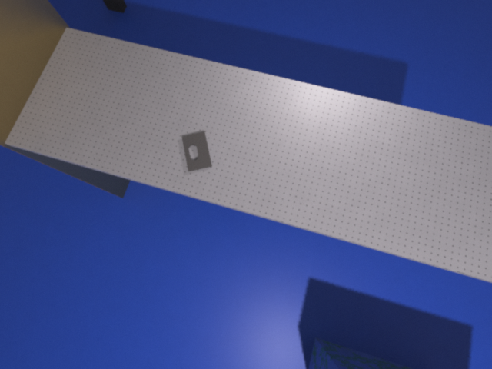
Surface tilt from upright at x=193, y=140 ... 88°
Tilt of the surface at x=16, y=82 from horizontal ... 90°
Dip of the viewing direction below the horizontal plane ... 75°
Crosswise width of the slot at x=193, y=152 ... 30 mm
